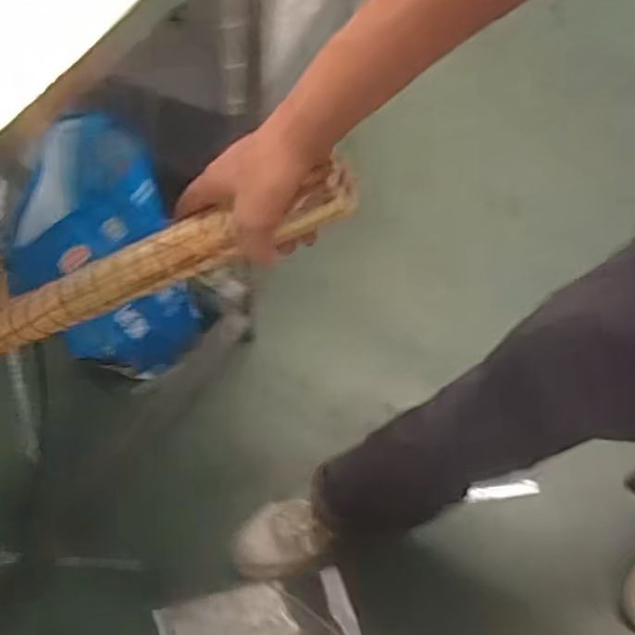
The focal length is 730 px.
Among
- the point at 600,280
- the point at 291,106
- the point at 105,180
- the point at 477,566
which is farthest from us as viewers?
the point at 477,566

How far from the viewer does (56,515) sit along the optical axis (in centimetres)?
105.8

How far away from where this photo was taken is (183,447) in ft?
3.658

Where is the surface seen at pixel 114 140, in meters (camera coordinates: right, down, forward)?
(-0.270, -0.233, 0.967)

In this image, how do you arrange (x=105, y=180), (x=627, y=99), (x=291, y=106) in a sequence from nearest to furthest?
(x=291, y=106), (x=105, y=180), (x=627, y=99)

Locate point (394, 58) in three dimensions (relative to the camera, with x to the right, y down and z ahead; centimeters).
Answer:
(4.4, -15.1, 44.9)

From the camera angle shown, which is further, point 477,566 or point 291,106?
point 477,566

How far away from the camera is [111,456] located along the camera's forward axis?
3.560 ft

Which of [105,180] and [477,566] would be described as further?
[477,566]

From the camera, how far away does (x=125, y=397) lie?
1.175 m

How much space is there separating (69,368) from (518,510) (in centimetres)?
76.0

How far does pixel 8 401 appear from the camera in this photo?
3.678 feet

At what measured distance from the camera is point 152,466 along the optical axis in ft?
3.596

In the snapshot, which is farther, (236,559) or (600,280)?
(236,559)

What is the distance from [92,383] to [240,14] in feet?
2.041

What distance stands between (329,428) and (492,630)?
38.7 cm

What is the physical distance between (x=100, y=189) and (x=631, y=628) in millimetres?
996

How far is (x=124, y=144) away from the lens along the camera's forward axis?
0.978 m

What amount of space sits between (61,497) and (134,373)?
228 mm

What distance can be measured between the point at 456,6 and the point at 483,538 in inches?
34.88

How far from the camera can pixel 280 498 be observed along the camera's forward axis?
1.122 metres

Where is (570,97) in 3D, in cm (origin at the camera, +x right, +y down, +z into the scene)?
(43.4, -37.7, 134.3)

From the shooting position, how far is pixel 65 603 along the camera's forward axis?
104.2cm
